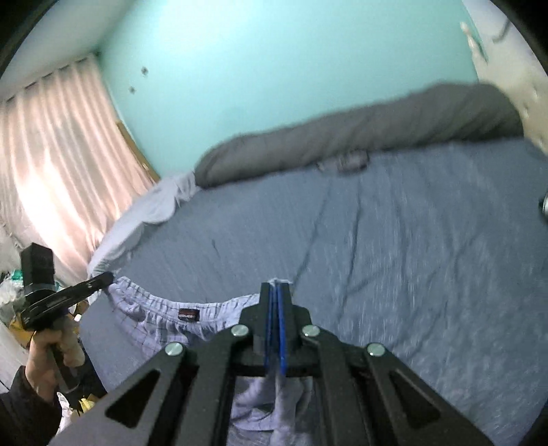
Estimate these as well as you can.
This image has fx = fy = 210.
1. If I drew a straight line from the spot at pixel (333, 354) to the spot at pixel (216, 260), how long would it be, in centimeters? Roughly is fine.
I get 57 cm.
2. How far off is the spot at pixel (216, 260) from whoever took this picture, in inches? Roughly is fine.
Looks like 24 in.
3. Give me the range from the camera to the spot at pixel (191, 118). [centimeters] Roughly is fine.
131 cm, roughly.
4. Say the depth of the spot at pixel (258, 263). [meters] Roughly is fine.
0.52 m.
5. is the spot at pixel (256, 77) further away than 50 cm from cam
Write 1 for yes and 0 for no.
1
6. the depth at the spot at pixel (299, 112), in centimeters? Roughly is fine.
Roughly 104 cm from the viewpoint.
